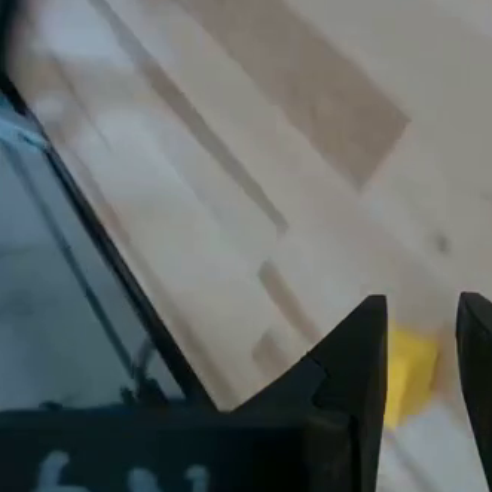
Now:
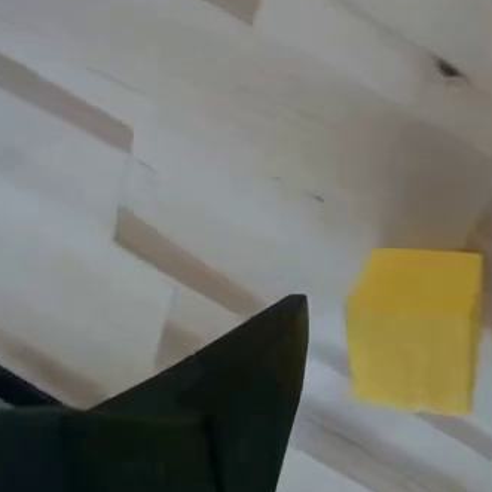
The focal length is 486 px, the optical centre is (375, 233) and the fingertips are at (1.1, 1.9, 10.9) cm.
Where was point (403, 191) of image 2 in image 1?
[408, 300]
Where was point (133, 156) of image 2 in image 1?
[284, 237]
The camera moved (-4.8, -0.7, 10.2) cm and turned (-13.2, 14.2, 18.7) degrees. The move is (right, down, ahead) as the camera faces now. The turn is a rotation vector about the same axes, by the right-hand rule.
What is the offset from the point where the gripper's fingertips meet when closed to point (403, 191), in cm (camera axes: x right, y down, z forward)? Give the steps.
Same point in image 1: (408, 300)
Lens distortion: small
With the camera's turn undone = (408, 300) rotated by (13.2, -14.2, -18.7) degrees = (290, 195)
Parallax in x = 290 - 403 = -113 px
Pixels from centre = 290 - 375 = -85 px
Depth = (focal length * move right - pixels from centre * move ahead) / parallax = (486 * (-4.8) - (-85) * 10.2) / (-113) = (-2332.8 - (-867)) / (-113) = -1465.8 / (-113) = 13.0 cm
Right of the camera = (x - centre x) * depth / focal length = (403 - 375) * 13.0 / 486 = 0.7 cm
Down from the camera = (y - centre y) * depth / focal length = (191 - 233) * 13.0 / 486 = -1.1 cm
Offset = (right, down, depth) - fingertips = (0.7, -1.1, 13.0) - (1.1, 1.9, 10.9) = (-0.4, -3.0, 2.1) cm
Between the fingers? no
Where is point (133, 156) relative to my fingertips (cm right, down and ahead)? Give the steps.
Same point in image 1: (284, 237)
Lens distortion: small, but there's too little parallax to triangulate reliably
Depth: about 14.5 cm
Right of the camera = (x - centre x) * depth / focal length = (133 - 375) * 14.5 / 486 = -7.2 cm
Down from the camera = (y - centre y) * depth / focal length = (156 - 233) * 14.5 / 486 = -2.3 cm
Offset = (right, down, depth) - fingertips = (-7.2, -2.3, 14.5) - (1.1, 1.9, 10.9) = (-8.3, -4.2, 3.6) cm
Between the fingers? no
